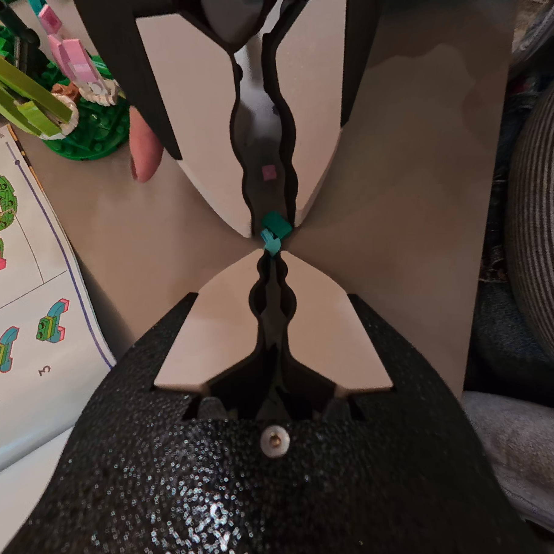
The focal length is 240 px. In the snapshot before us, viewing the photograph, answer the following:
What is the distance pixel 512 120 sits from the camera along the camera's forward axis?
0.234 meters

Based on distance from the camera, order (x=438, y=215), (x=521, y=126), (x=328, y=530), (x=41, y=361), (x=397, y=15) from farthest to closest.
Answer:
(x=521, y=126)
(x=397, y=15)
(x=438, y=215)
(x=41, y=361)
(x=328, y=530)

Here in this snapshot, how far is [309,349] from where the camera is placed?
7.4 centimetres

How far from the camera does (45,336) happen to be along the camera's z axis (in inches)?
4.97

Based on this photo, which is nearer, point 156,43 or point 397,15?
point 156,43

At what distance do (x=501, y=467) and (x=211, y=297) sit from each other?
0.231 m

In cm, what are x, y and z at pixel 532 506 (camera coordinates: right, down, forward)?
(15.2, 13.7, 15.2)

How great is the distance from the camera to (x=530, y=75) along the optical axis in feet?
0.752

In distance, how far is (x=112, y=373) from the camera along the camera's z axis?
66 mm

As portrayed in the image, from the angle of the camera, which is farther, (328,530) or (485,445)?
(485,445)

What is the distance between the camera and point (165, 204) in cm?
15.0

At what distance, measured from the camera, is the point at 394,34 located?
17.3 centimetres

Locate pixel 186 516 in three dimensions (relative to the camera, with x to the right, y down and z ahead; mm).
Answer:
(-15, 39, 41)

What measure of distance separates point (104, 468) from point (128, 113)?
7.49 inches

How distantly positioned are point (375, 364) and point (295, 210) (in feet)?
0.279

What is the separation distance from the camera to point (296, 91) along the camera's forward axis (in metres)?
0.092

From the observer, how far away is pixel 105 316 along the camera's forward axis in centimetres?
13.9

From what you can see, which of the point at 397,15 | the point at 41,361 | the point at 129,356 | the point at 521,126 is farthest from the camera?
the point at 521,126

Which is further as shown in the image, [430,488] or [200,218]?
[200,218]

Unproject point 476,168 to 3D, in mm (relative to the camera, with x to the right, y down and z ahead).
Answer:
(128, -70, 157)

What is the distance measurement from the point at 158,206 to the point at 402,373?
0.153m

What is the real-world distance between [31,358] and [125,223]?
0.085 m

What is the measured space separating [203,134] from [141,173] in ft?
0.144
